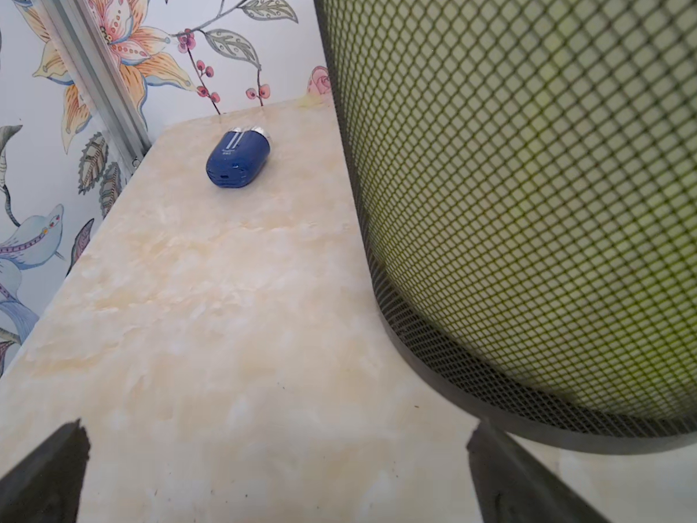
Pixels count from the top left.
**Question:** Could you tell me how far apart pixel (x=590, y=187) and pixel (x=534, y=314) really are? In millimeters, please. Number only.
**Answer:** 58

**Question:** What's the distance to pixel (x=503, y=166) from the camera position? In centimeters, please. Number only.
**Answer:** 12.3

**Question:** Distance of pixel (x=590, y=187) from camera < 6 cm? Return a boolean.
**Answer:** False

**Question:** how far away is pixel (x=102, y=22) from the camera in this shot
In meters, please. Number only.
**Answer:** 0.414

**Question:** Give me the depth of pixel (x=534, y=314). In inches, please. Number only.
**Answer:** 6.3

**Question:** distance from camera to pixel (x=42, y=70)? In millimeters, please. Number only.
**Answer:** 366

